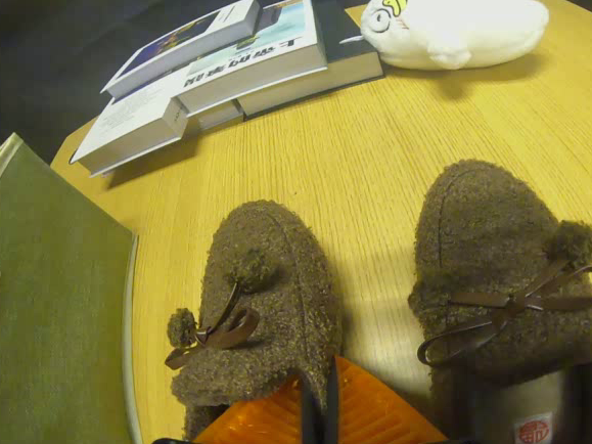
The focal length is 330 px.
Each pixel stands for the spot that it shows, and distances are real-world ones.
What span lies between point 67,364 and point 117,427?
0.237ft

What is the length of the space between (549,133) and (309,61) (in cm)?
23.2

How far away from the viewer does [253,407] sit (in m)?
0.098

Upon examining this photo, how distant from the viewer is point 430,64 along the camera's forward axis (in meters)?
0.271

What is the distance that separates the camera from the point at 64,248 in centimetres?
22.3

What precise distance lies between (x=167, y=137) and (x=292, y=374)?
0.309m

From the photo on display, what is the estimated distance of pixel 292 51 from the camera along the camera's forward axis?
28.2 cm

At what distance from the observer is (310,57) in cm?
28.9

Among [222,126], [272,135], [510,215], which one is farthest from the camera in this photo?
[222,126]

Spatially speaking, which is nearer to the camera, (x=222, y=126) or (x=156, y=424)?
(x=156, y=424)

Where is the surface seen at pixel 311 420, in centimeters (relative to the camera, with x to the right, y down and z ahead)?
(0.4, 7.0, 8.7)

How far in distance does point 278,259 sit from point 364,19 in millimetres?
322

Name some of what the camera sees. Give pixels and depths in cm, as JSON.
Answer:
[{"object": "white plush toy", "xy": [460, 19], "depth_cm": 22.1}, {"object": "green fabric storage box", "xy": [41, 312], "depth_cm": 17.8}, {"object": "wooden table", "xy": [578, 116], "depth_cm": 20.1}]

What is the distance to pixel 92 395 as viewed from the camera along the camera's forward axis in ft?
0.614

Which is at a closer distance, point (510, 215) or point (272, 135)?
point (510, 215)

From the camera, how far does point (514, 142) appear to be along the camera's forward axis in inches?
8.55

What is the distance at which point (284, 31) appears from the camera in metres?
0.324

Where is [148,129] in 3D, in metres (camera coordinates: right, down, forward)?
(-0.157, -0.112, 0.320)
